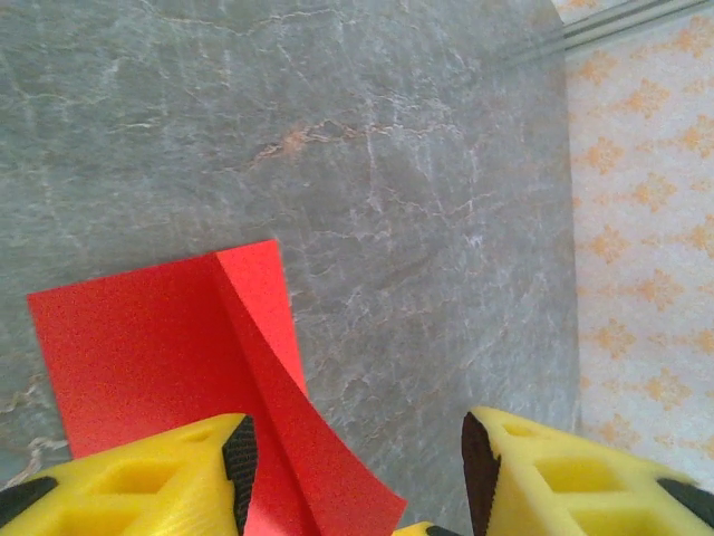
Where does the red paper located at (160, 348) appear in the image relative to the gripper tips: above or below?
above
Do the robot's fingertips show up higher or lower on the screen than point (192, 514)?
higher
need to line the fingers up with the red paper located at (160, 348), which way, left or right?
left
